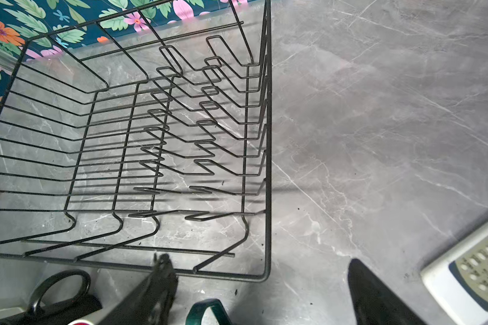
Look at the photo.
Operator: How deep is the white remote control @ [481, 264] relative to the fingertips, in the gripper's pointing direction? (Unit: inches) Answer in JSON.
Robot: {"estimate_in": 2.7}
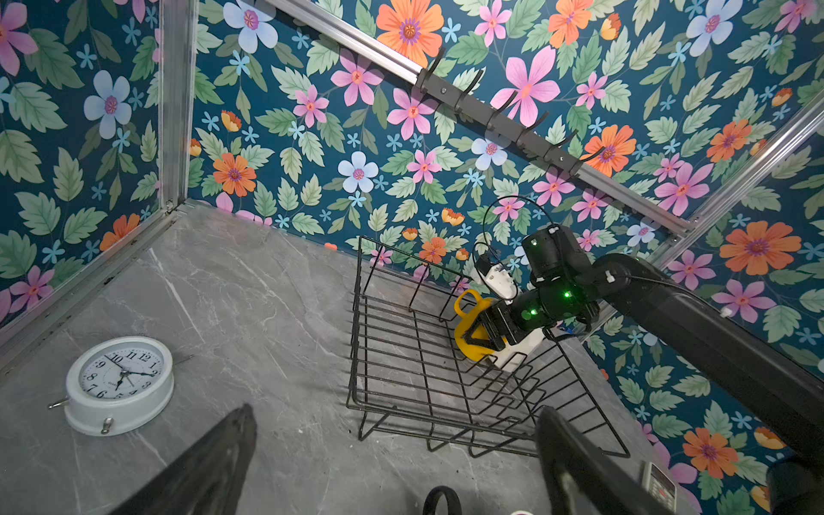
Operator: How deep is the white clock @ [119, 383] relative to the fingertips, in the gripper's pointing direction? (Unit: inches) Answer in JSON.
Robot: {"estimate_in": 6.0}
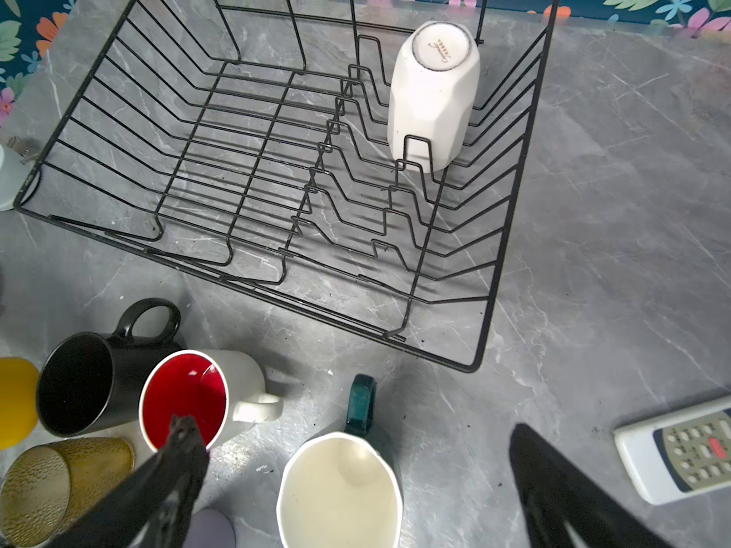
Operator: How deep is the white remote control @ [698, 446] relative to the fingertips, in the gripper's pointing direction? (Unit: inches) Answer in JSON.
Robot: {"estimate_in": 3.9}
